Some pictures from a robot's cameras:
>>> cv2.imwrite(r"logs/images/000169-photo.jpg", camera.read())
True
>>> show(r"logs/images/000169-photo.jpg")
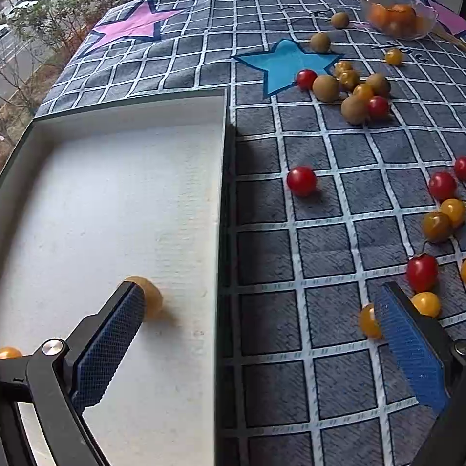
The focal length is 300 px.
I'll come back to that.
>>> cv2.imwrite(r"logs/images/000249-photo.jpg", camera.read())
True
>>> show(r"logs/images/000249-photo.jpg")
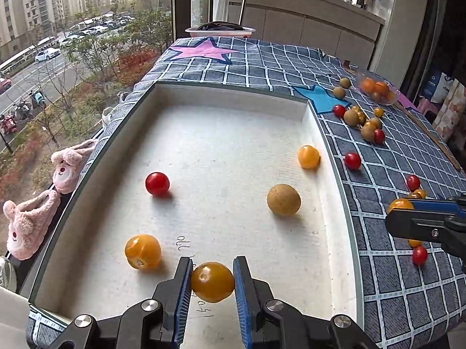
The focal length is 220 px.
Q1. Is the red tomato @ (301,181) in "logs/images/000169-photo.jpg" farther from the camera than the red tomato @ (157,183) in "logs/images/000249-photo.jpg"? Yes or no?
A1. yes

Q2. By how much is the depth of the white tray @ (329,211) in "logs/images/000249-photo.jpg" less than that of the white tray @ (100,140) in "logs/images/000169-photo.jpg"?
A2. 3.2in

